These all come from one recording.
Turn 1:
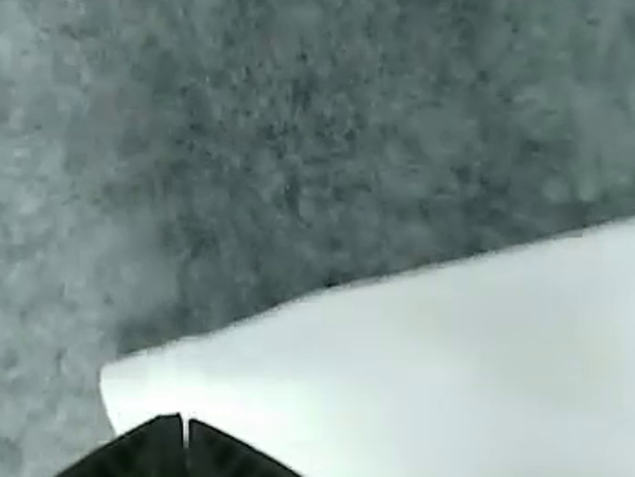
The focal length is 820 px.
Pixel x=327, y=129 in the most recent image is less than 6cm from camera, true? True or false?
false
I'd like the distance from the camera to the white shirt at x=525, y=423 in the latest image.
15.8cm
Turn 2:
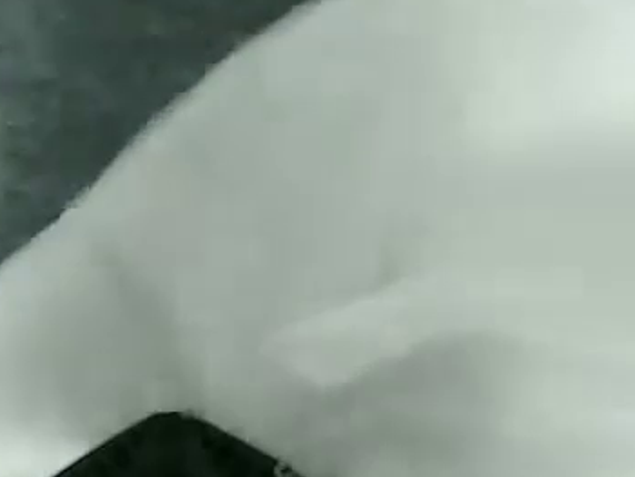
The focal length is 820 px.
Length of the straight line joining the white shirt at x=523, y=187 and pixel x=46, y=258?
8.0cm
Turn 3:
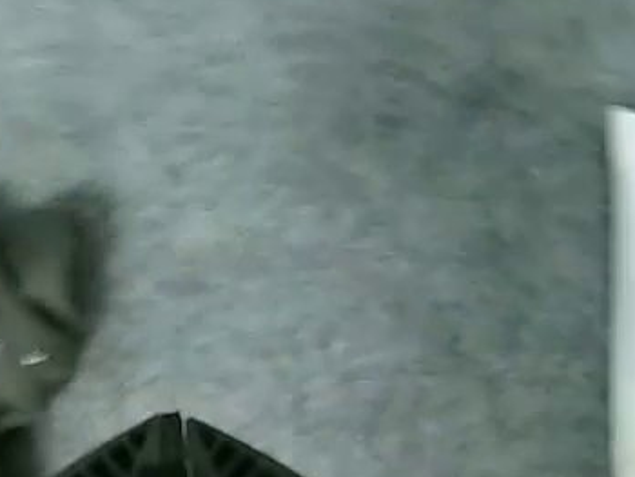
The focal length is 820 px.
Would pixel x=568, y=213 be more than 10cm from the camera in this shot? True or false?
true
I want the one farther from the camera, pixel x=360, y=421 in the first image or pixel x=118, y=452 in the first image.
pixel x=360, y=421 in the first image
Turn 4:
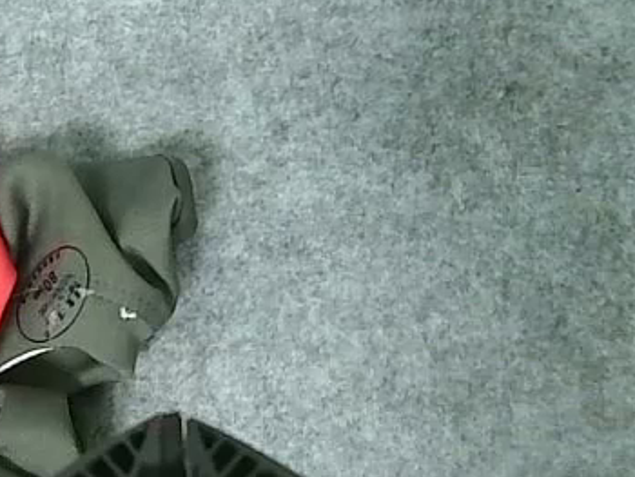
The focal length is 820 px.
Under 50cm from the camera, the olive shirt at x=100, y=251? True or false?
true
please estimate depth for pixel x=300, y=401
25.9cm
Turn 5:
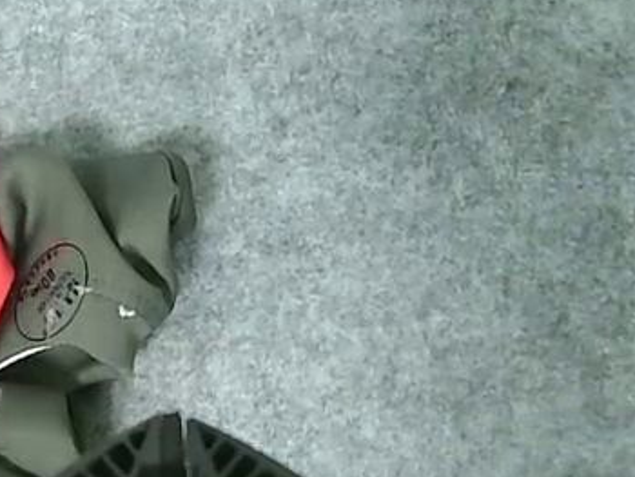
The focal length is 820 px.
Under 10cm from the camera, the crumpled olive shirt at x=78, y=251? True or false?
false
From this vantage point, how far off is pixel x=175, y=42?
25.8cm
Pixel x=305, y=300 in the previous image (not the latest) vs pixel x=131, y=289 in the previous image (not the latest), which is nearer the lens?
pixel x=131, y=289 in the previous image (not the latest)
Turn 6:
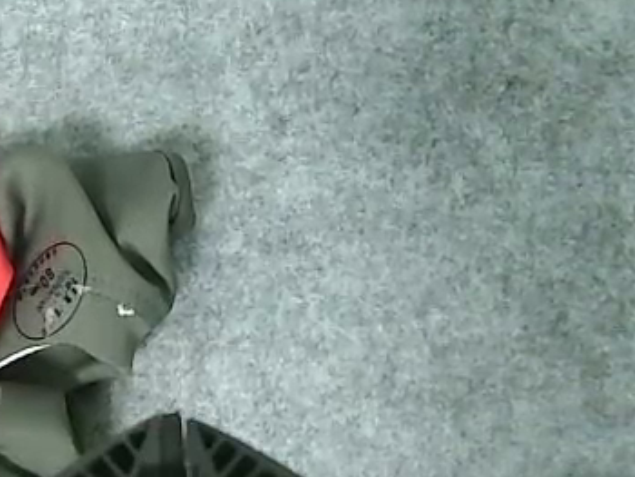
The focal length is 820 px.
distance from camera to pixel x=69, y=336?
22.3cm
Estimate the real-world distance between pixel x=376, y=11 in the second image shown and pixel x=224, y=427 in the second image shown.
7.4cm
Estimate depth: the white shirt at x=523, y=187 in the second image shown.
14.1cm
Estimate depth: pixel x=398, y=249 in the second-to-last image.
25.9cm
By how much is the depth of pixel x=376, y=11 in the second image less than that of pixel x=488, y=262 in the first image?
2.3cm
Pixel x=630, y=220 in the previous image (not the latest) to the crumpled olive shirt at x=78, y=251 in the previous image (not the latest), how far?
16.6cm
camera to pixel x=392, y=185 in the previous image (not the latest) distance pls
26.0cm
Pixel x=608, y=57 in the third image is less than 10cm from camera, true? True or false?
false
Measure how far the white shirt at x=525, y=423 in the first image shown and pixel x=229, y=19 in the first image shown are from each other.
9.2cm
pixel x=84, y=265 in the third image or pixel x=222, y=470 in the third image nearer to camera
pixel x=222, y=470 in the third image
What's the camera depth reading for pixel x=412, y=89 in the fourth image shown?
26.2cm
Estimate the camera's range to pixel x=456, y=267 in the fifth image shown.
26.0cm
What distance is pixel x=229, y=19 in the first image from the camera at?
14.4cm
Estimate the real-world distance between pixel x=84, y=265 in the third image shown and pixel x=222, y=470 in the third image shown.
16.5cm
